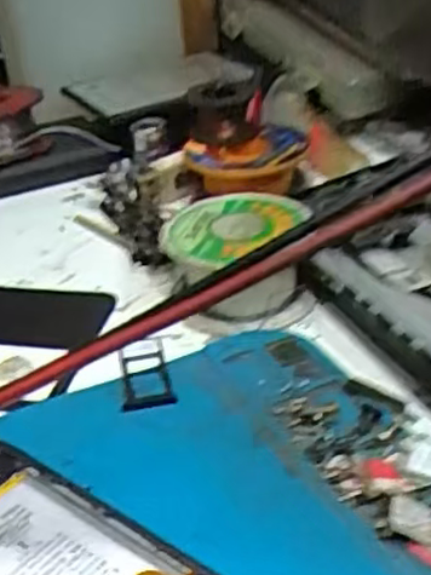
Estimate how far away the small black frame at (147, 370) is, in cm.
26.5
